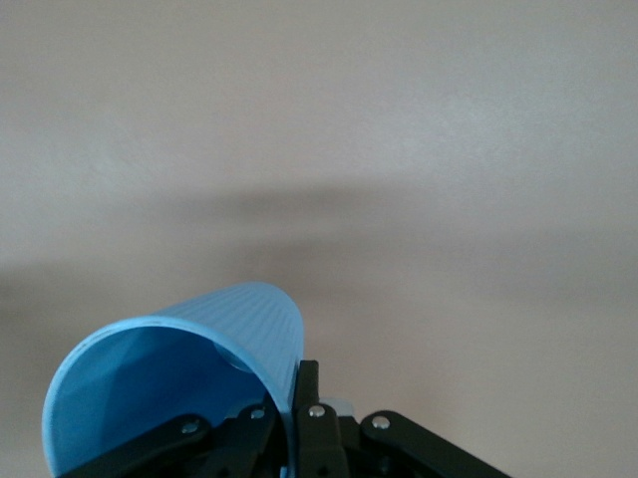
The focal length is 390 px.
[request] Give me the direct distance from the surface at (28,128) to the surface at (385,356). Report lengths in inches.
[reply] 19
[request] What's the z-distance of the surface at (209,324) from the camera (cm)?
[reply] 12
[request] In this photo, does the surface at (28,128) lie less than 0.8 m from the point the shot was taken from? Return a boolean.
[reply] true
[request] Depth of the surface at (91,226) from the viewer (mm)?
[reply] 446
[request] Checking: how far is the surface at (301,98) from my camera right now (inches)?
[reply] 15
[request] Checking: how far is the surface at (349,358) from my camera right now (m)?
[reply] 0.43
